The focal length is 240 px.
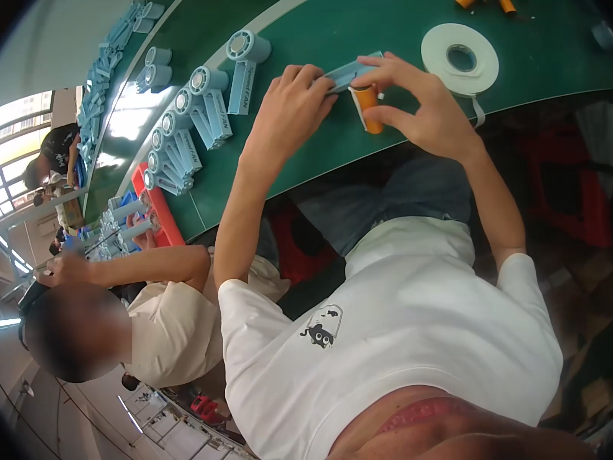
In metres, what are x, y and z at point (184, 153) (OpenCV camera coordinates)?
(-0.258, -0.160, 0.433)

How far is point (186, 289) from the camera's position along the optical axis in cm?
42.2

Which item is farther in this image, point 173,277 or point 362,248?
point 362,248

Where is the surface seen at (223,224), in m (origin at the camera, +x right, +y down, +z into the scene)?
(-0.122, -0.008, 0.333)

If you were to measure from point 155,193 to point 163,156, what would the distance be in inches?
5.63

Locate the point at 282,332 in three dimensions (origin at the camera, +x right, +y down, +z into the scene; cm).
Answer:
(-3.5, 14.5, 31.0)

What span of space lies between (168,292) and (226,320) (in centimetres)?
20.1

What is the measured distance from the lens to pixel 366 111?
0.738ft

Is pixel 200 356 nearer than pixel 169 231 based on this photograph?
Yes

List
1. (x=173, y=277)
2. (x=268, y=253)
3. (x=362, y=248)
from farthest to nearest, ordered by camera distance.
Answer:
(x=268, y=253), (x=362, y=248), (x=173, y=277)

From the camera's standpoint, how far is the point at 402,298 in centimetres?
30.5

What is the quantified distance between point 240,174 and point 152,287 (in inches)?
27.01

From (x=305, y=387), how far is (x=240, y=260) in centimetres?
21.1

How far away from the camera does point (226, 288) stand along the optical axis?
351mm

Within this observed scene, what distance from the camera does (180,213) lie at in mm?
567

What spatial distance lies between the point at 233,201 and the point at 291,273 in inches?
22.64

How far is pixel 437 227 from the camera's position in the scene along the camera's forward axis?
18.46 inches

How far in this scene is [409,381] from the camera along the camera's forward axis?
0.16m

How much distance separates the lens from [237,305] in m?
0.32

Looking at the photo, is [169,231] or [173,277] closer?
[173,277]

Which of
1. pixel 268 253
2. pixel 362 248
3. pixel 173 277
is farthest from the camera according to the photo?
pixel 268 253

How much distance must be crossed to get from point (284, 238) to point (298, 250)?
74 mm

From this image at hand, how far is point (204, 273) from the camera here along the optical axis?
481 mm
